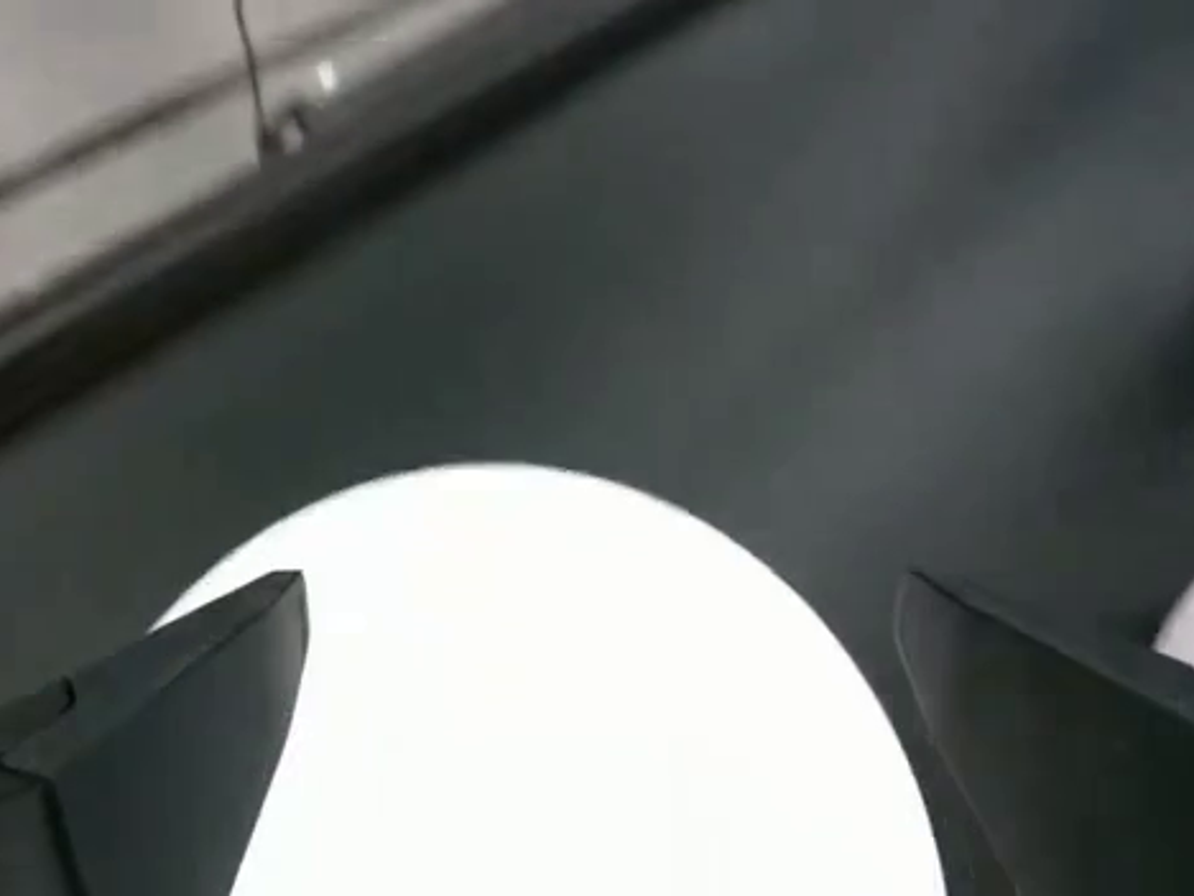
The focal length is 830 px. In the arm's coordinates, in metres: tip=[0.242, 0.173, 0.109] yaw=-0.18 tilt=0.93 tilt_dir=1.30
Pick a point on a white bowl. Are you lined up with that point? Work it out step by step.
White bowl: pixel (526, 690)
Where the gripper would land if it went straight down: (516, 804)
Gap right in the picture ≈ -0.002 m
Gap up in the picture ≈ 0.017 m
Picture right, in the arm's axes = (cos(yaw), sin(yaw)) = (cos(-0.18), sin(-0.18)) = (0.984, -0.179)
Picture up, in the arm's axes = (-sin(yaw), cos(yaw)) = (0.179, 0.984)
Move = gap right × picture right + gap up × picture up = -0.002 × (0.984, -0.179) + 0.017 × (0.179, 0.984) = (0.001, 0.017) m
Goal = tip + move = (0.242, 0.173) + (0.001, 0.017) = (0.243, 0.190) m
Length of the move = √(0.001² + 0.017²) = 0.017 m
Lined up (within 0.02 m)? 0.017 < 0.02, so yes
